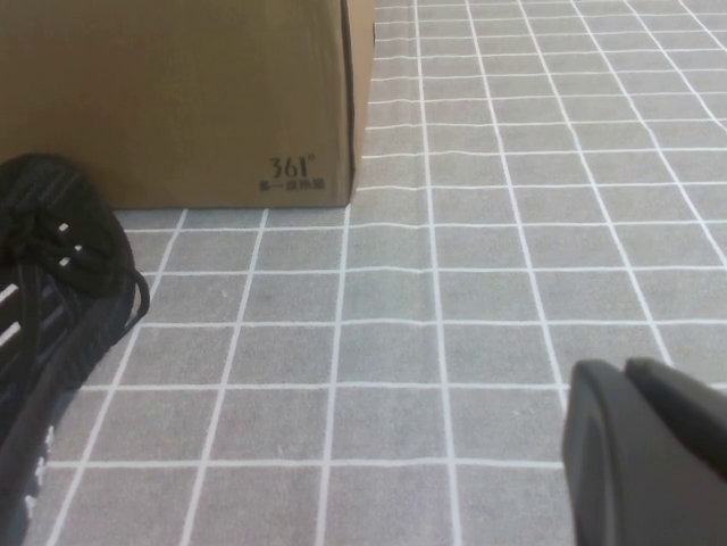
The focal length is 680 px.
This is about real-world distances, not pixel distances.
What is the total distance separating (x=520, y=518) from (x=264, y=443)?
101 millimetres

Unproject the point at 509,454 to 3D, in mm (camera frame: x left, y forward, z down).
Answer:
(-59, 263, 66)

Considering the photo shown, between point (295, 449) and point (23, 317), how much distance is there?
4.56 inches

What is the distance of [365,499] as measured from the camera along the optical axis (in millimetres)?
250

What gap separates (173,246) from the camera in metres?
0.376

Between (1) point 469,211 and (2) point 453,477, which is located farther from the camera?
(1) point 469,211

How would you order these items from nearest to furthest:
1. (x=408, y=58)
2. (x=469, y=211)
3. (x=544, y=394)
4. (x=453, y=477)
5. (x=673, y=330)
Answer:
(x=453, y=477), (x=544, y=394), (x=673, y=330), (x=469, y=211), (x=408, y=58)

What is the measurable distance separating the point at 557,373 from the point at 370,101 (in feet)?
0.915

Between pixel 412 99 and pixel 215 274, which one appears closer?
pixel 215 274

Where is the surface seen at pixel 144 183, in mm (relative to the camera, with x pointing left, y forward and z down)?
(119, 391, -55)

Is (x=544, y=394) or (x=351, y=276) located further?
(x=351, y=276)

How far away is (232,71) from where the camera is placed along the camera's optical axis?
0.340 metres

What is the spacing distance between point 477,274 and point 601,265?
2.47 inches

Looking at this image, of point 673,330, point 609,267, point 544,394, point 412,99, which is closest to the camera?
point 544,394

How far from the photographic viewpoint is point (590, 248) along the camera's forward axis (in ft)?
1.175

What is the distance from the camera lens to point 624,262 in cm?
34.9

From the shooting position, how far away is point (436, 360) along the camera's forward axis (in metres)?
0.301

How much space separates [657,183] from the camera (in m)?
0.402

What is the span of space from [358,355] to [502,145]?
0.207 metres

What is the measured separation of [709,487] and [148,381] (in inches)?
10.17

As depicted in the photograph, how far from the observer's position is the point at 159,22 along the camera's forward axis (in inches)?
12.82

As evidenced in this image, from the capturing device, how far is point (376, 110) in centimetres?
48.9

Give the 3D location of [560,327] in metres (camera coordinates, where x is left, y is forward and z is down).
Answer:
(-0.095, 0.315, 0.021)
